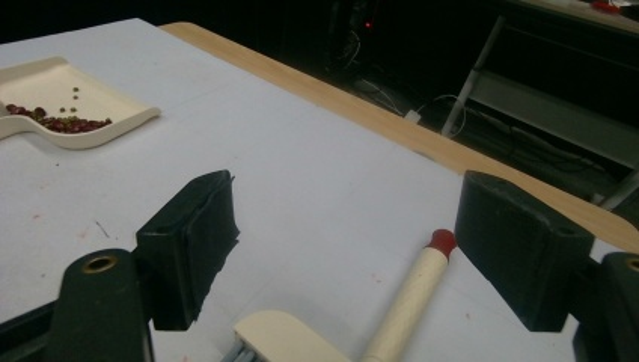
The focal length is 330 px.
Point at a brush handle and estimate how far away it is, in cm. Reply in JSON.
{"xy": [389, 341], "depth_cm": 21.0}
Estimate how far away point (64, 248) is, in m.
0.242
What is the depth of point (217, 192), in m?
0.085
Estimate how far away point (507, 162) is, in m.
1.662
